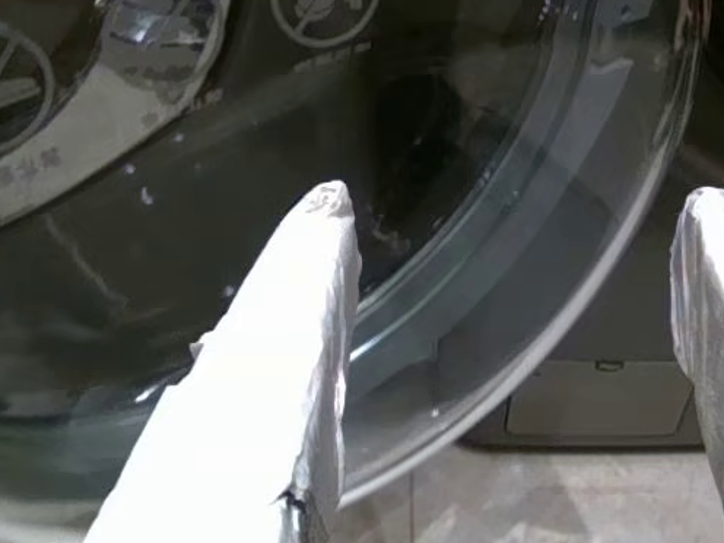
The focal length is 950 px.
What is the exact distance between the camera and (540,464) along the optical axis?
2.946 ft

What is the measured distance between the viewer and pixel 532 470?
2.932 feet

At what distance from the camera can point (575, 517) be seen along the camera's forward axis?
0.862m

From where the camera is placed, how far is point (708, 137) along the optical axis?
666 millimetres

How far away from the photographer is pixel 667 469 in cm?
89.3

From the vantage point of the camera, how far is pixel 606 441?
2.883 feet

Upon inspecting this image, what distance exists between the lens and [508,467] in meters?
0.897
